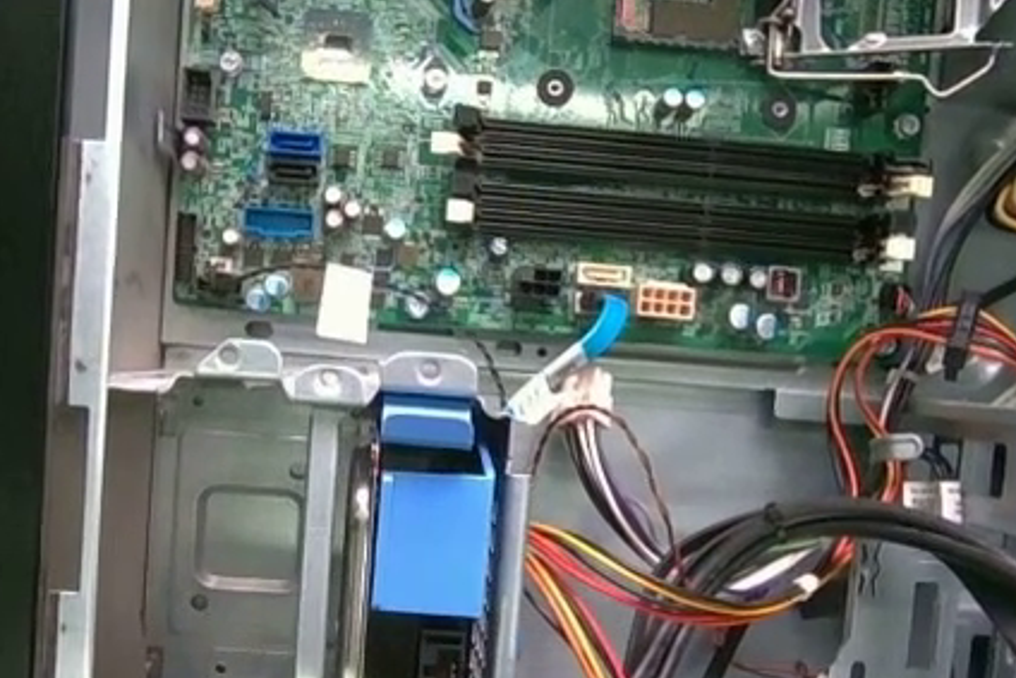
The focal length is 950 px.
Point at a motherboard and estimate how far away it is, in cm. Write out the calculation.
Location: (478, 80)
Endpoints: (184, 47), (925, 101)
Span in pixels = sqrt((925 - 184)**2 + (101 - 47)**2) = 743 px
Actual span ~ 24.8 cm
Depth = focal length * actual span / span in pixels = 950 * 24.8 / 743 = 31.7 cm
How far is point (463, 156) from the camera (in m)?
0.304
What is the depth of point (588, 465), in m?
0.309
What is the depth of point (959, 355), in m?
0.280
